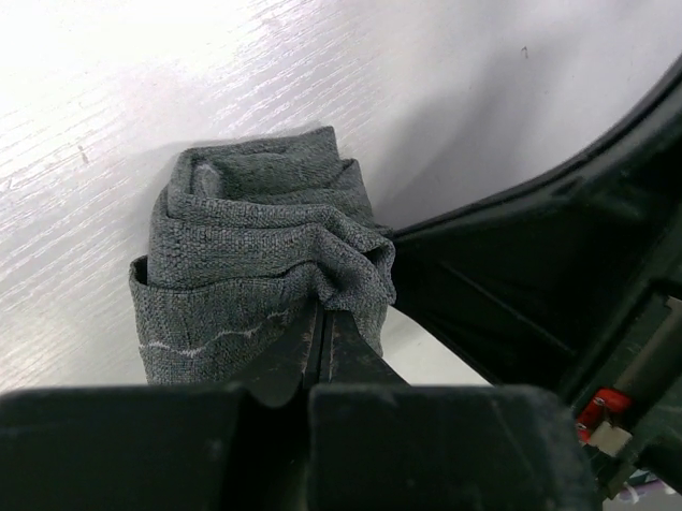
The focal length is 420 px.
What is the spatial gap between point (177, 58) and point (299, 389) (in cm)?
10.3

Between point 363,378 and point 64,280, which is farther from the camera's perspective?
point 64,280

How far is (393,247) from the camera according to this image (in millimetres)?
134

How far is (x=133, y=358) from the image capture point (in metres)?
0.149

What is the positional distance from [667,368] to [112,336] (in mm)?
161

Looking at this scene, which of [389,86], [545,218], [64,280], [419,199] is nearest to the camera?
[545,218]

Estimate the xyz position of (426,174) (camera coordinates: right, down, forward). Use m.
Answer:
(0.035, -0.033, 0.171)

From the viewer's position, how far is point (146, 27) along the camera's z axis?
117 millimetres

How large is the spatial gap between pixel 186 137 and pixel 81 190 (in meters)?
0.034

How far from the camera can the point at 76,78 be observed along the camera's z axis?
0.115 meters

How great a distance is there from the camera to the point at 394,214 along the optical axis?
0.563 feet

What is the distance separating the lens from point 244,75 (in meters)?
0.131

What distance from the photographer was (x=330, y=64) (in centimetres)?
14.0

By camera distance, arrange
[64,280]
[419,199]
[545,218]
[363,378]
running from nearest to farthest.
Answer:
[363,378], [545,218], [64,280], [419,199]

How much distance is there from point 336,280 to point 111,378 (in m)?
0.089

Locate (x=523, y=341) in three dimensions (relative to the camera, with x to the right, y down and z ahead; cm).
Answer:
(5.1, 2.4, 11.6)

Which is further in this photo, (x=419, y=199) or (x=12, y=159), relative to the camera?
(x=419, y=199)

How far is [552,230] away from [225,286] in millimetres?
87

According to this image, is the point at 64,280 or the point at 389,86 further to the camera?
the point at 389,86

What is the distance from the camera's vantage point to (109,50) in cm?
11.5

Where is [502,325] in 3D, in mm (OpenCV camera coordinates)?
(46, 20, 119)

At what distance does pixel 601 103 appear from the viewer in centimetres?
19.8

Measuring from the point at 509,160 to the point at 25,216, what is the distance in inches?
7.14
